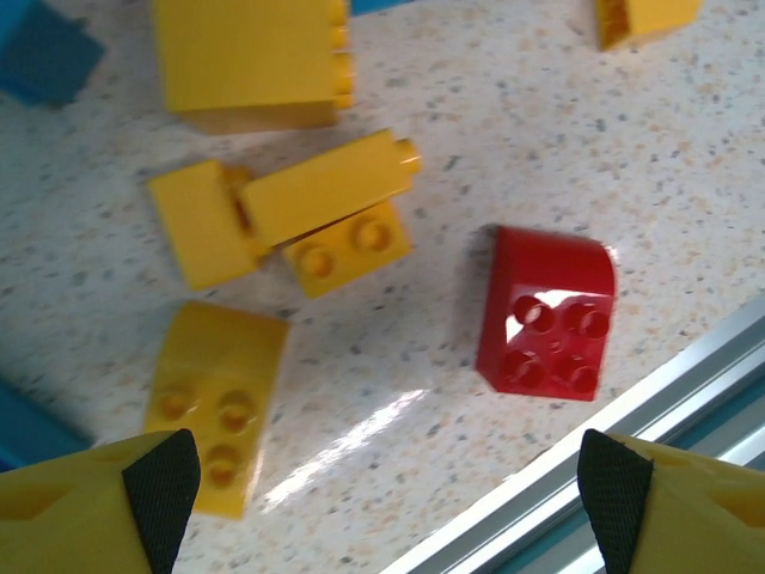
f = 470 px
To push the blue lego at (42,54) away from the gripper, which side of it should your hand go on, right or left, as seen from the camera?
Right

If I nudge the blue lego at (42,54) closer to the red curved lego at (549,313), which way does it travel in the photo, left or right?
Right

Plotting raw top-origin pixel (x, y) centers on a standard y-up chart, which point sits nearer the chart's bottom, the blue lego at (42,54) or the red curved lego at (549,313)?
The blue lego

